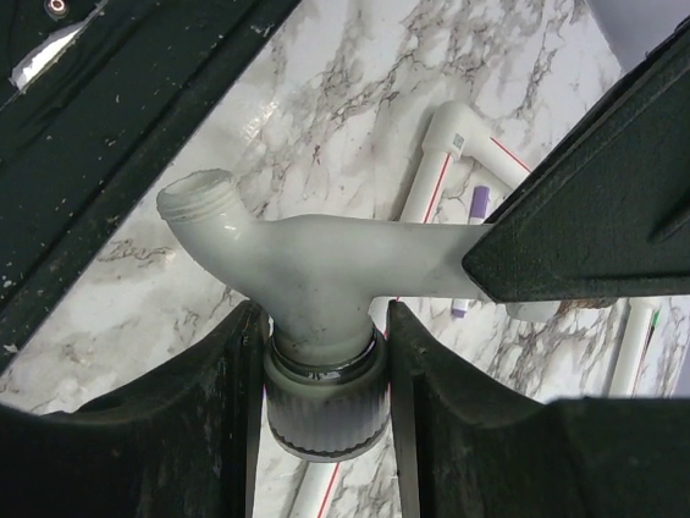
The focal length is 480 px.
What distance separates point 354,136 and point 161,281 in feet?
0.591

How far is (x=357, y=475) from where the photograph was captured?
1.278 ft

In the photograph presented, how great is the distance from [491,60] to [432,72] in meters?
0.078

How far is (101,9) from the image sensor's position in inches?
10.84

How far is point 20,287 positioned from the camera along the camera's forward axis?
264 millimetres

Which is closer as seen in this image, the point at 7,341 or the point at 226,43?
the point at 7,341

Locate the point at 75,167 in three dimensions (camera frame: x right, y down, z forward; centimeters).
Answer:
(-15.6, -5.3, 27.4)

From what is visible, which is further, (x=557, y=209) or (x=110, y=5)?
(x=110, y=5)

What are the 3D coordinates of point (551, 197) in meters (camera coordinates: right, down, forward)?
(0.044, -0.013, 0.101)

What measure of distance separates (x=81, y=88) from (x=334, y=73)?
17.4 cm

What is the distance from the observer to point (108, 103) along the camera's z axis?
0.922 ft

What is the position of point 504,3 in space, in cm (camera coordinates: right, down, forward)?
(15.5, -24.9, 45.7)

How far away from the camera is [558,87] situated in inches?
19.94

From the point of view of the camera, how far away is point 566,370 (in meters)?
0.536

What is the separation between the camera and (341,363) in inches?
4.86

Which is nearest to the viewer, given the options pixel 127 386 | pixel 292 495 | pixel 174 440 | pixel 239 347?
pixel 174 440

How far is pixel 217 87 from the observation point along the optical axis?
0.317 meters

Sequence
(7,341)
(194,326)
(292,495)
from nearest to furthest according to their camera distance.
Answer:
(7,341) → (194,326) → (292,495)

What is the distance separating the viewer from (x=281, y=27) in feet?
1.103

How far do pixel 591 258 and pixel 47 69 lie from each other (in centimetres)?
29.2

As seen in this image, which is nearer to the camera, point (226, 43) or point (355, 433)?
point (355, 433)
